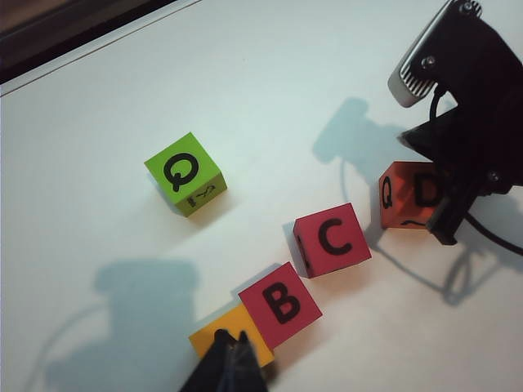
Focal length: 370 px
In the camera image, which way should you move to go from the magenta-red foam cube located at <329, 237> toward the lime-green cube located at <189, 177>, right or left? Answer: Left
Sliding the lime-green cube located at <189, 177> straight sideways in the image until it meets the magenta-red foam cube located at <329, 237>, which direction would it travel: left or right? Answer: Right
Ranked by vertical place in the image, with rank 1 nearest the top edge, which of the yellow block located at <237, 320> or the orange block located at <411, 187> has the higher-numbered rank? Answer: The yellow block
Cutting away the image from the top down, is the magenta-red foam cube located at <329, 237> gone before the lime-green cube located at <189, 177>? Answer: No
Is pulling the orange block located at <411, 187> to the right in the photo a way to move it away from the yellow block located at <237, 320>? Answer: Yes
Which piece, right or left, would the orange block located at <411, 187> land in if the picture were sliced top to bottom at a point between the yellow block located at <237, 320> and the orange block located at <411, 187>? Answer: Right
